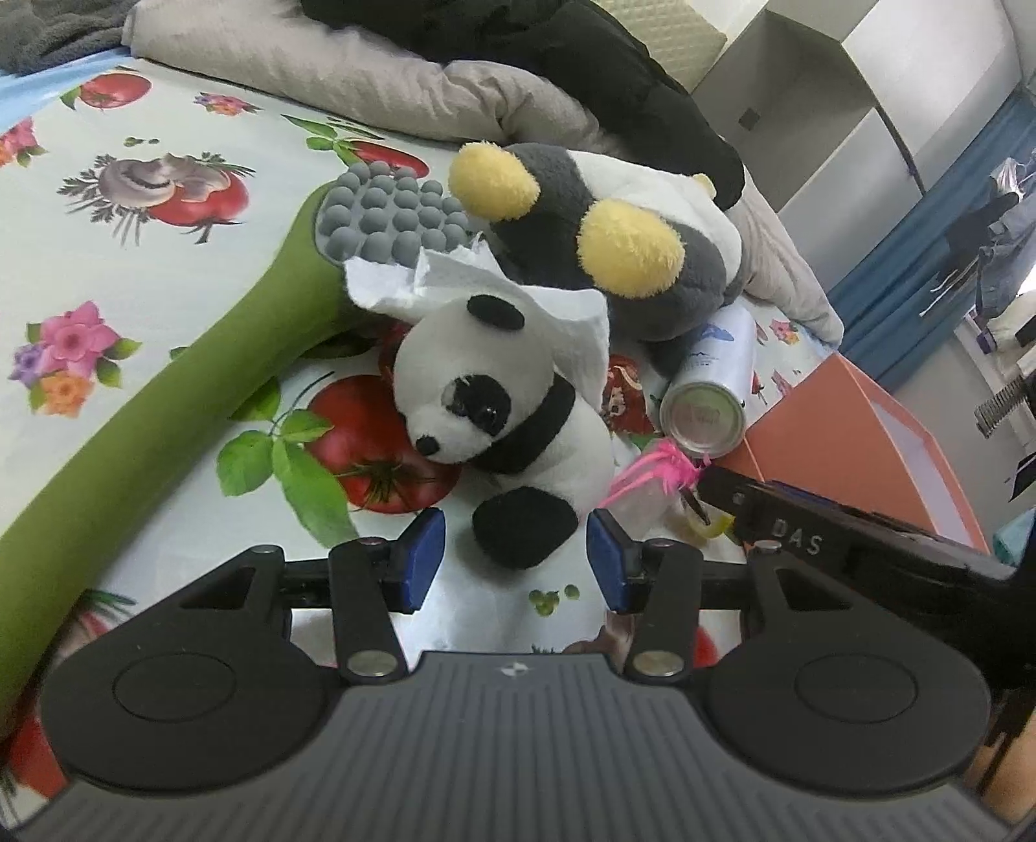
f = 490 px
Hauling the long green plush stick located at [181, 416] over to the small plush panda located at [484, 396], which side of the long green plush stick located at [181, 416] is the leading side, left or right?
Right
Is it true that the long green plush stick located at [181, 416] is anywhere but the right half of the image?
Yes
